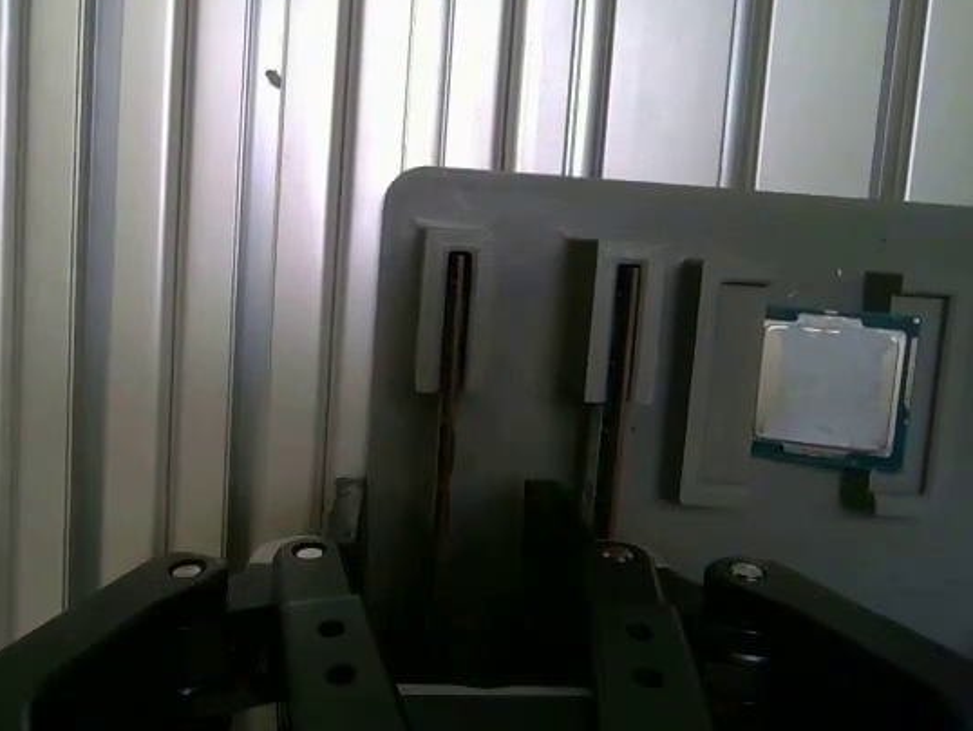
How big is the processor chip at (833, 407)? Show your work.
Physical size ≈ 3.7 cm
Edge pixels: (828, 466), (843, 313)
Size in pixels = √((843 - 828)² + (466 - 313)²) = 154 px
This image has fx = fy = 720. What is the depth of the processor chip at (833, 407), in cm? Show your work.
Depth = focal length × physical size / size in pixels = 720 × 3.7 / 154 = 17.3 cm
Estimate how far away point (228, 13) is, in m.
0.172
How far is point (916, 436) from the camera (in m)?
0.168
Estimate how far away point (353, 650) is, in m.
0.083
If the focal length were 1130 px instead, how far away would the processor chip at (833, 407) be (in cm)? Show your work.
Depth = focal length × physical size / size in pixels = 1130 × 3.7 / 154 = 27.1 cm
